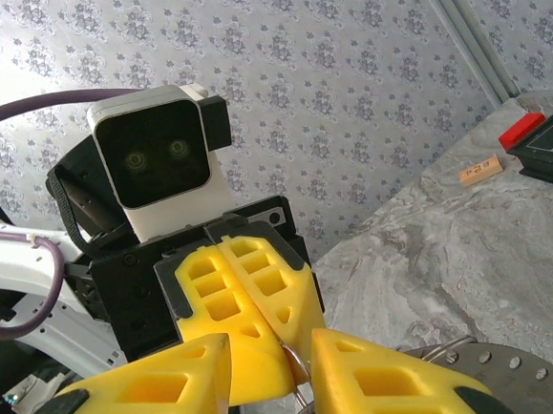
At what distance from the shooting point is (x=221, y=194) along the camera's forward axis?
184 millimetres

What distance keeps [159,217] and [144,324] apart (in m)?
0.049

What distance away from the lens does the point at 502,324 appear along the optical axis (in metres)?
0.387

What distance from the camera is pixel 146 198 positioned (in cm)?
16.8

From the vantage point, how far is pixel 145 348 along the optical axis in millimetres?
170

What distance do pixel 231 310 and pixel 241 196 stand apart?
63.5cm

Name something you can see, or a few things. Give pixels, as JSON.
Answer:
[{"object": "curved wire", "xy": [296, 358]}]

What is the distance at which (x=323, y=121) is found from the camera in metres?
0.745

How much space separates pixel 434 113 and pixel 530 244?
0.412 m

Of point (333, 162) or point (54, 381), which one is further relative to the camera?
point (54, 381)

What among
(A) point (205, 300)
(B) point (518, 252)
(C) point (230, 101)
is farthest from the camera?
(C) point (230, 101)

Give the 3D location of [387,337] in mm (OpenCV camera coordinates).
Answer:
(142, 167, 481)

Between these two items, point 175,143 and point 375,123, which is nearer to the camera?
point 175,143

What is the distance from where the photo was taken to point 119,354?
461 mm

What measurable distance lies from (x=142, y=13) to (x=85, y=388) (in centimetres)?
72.6

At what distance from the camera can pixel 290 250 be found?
0.148 m

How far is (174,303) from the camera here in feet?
0.416

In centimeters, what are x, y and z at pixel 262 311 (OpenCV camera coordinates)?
(-0.5, 3.3, 11.9)
